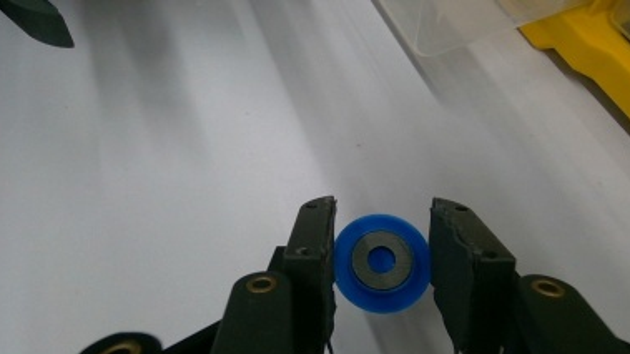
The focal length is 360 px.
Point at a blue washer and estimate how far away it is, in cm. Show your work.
Location: (379, 301)
Endpoints: (382, 215), (382, 311)
Apparent size = 311 - 215 = 96 px
Real size ≈ 2.3 cm
Distance from the camera = focal length × real size / apparent size = 360 × 2.3 / 96 = 8.6 cm
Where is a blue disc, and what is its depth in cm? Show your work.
Location: (379, 243)
Endpoints: (382, 215), (382, 311)
Apparent size = 311 - 215 = 96 px
Real size ≈ 2.3 cm
Distance from the camera = focal length × real size / apparent size = 360 × 2.3 / 96 = 8.6 cm
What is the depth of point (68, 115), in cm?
17.9
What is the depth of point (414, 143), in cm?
16.5
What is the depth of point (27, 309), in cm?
14.0
